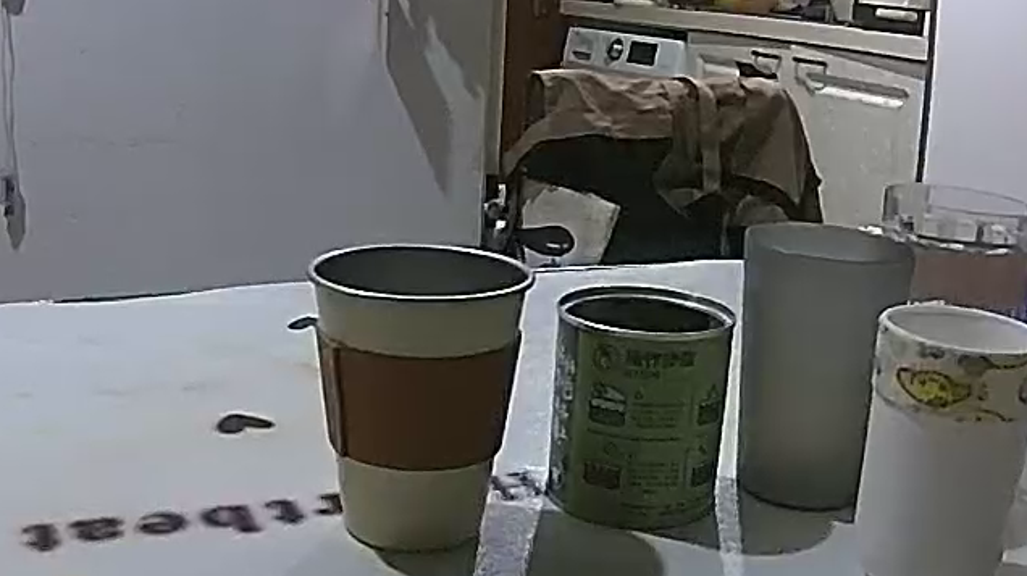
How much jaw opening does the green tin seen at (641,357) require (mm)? 68 millimetres
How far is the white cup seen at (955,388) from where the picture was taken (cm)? 38.4 centimetres
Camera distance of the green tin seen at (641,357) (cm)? 45.7 centimetres
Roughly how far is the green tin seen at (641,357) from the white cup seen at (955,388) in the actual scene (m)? 0.123 metres
